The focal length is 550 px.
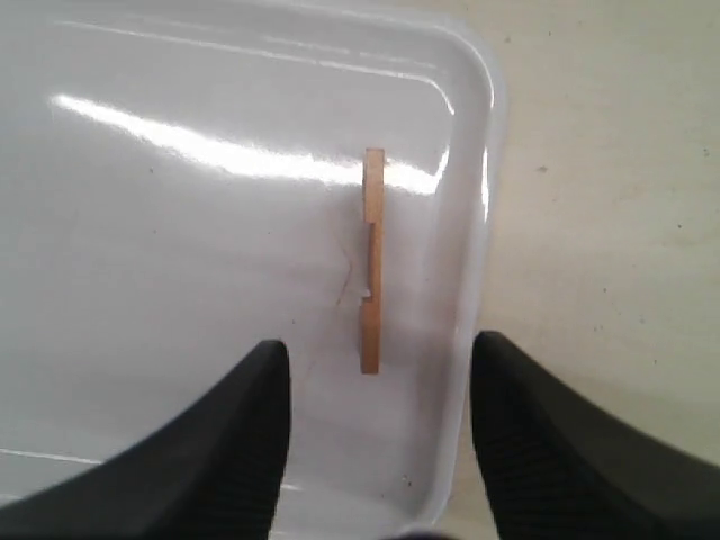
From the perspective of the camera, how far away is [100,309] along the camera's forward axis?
20.8cm

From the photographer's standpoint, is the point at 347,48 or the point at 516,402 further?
the point at 347,48

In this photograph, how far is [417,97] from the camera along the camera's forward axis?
0.681ft

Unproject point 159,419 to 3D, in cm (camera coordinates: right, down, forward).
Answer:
(-7.6, 6.5, 21.2)

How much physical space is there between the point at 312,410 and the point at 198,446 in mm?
145

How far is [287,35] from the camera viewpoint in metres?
0.203

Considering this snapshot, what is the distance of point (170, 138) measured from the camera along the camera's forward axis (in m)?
0.205

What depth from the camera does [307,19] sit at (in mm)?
201

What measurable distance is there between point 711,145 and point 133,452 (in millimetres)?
224

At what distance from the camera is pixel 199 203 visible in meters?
0.207

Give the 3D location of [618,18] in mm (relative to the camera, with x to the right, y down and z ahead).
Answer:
(96, -85, 208)

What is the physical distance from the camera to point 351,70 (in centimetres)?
20.6

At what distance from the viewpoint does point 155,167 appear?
0.673 ft

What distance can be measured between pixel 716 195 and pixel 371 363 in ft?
0.479

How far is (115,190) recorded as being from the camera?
0.673 ft

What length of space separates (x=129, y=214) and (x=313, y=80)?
3.30 inches

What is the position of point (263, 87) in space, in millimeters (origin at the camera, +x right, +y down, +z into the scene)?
(-35, -59, 205)

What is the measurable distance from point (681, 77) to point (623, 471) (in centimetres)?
19.3

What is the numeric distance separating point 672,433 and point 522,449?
168 millimetres
